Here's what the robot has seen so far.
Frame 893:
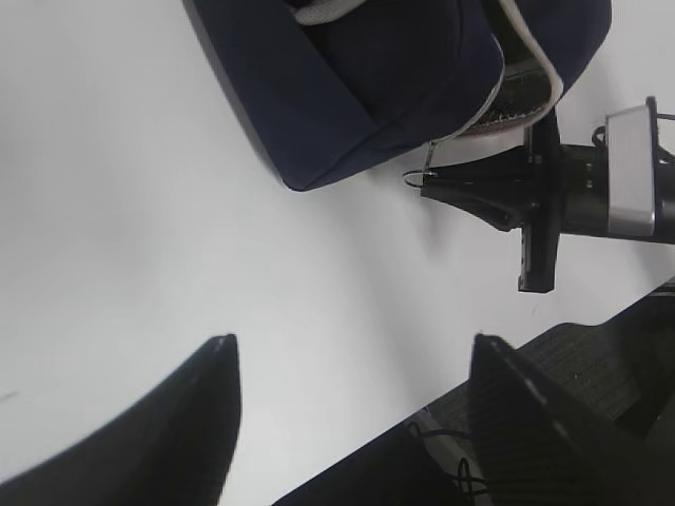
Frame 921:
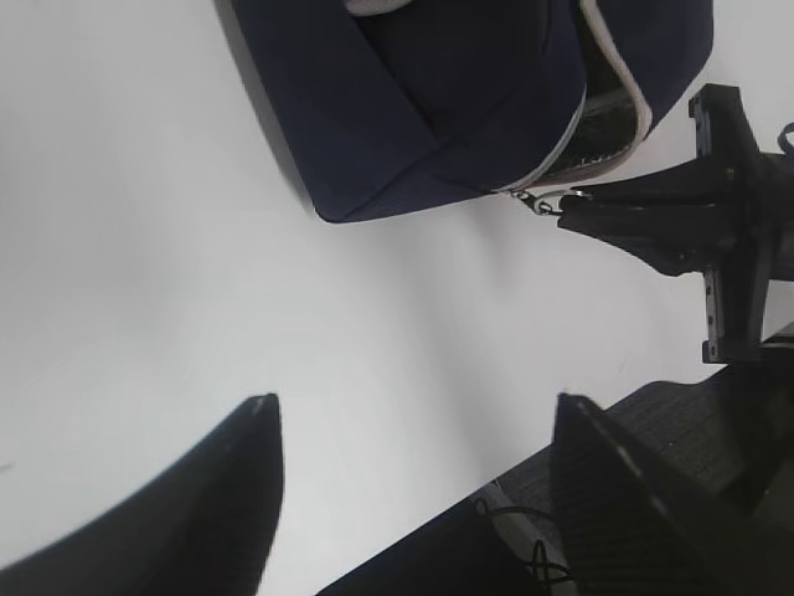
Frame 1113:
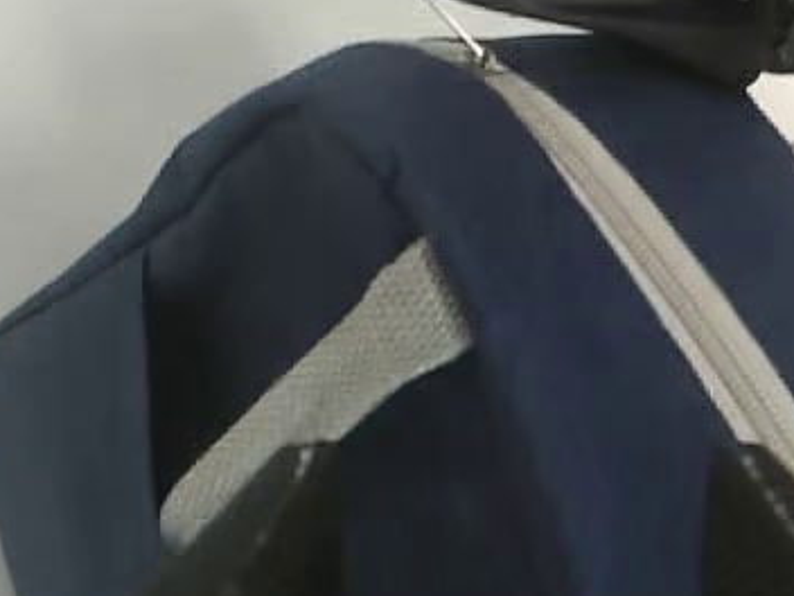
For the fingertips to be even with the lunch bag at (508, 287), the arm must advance 6 centimeters.
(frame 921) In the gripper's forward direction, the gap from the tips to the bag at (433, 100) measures 20 centimeters.
